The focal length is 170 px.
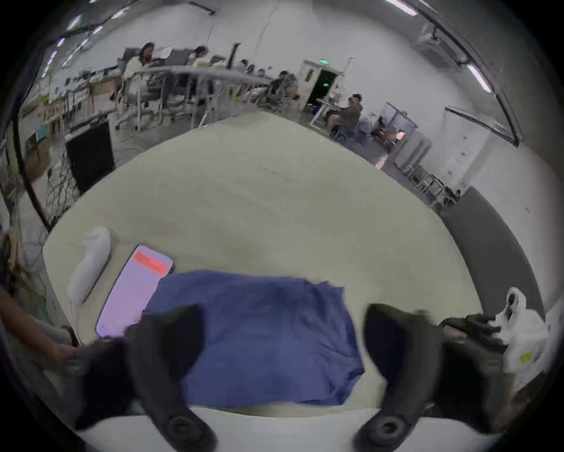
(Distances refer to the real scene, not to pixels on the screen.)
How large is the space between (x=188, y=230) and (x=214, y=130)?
53.5cm

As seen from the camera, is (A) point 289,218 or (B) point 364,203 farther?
(B) point 364,203

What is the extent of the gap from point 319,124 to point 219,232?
458.3 centimetres

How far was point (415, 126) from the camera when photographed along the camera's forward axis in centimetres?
474.5

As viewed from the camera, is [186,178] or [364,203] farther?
[364,203]

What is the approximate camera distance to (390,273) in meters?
0.39

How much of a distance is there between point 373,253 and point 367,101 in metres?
7.14

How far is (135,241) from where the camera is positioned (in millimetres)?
216

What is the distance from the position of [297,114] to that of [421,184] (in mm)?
4890

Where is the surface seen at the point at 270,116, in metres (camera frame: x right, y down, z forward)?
(-0.091, -0.819, 1.073)

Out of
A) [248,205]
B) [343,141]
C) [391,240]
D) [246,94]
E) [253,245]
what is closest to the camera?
[253,245]

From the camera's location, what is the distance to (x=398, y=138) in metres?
5.49

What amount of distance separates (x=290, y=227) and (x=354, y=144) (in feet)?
17.98

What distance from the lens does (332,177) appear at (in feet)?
2.15

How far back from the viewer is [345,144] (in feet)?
13.10

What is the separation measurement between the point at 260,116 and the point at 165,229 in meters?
1.03

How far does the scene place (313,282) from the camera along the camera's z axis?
29.9 cm

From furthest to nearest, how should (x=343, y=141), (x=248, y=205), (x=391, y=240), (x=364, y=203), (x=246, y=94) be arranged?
(x=343, y=141) > (x=246, y=94) > (x=364, y=203) > (x=391, y=240) > (x=248, y=205)

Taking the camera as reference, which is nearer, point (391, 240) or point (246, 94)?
point (391, 240)

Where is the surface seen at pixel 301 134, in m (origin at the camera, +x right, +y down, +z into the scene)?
(0.124, -0.604, 0.985)

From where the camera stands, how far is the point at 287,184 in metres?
0.49

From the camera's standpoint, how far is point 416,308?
1.101 feet

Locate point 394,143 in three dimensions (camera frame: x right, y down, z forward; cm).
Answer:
(502.3, -370.1, 577.0)
